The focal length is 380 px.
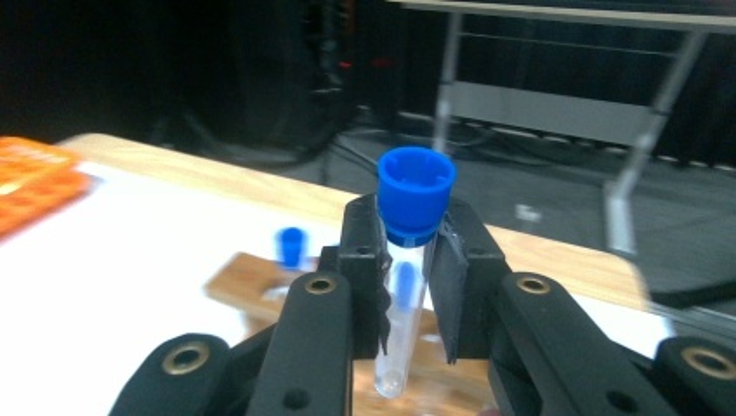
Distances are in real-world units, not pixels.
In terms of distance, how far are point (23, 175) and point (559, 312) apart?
49.9 centimetres

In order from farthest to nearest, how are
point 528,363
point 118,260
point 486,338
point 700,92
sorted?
1. point 700,92
2. point 118,260
3. point 486,338
4. point 528,363

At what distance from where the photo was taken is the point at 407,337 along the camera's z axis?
0.099 m

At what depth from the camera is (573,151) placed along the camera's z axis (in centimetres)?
190.1

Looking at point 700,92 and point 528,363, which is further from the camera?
point 700,92

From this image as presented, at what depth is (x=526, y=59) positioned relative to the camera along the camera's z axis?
1601 mm

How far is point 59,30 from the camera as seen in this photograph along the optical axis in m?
1.139

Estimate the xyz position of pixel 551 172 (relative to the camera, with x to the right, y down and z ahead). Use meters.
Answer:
(0.856, -0.168, 1.737)

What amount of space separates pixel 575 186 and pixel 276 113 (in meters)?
1.321

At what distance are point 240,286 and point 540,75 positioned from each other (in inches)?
69.20

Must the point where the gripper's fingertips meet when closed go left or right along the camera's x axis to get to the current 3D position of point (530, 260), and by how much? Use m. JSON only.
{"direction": "right", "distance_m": 0.158}

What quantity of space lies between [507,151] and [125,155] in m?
1.731

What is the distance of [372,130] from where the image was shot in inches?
82.52

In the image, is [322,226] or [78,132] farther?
[78,132]

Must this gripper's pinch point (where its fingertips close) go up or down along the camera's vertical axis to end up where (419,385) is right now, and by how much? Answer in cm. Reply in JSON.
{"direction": "down", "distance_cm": 10.1}

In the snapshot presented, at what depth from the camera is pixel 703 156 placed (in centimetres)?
172.5

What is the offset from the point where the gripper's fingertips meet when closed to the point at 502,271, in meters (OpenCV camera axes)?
(0.017, 0.004, -0.039)

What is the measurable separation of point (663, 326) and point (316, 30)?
1.918 m

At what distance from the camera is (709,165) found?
1.746 meters

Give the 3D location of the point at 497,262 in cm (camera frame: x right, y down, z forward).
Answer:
(2.5, 1.0, 7.2)

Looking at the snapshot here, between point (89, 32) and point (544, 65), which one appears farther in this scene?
point (544, 65)

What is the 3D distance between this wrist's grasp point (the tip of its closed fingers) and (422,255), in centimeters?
2.7

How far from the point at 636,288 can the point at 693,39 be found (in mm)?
1224

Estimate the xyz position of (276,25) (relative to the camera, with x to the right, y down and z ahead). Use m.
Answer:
(-0.326, -0.671, 1.368)

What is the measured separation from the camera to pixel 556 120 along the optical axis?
4.925 ft

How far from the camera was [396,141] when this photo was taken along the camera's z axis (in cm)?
198.9

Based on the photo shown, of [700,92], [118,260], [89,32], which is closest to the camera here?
[118,260]
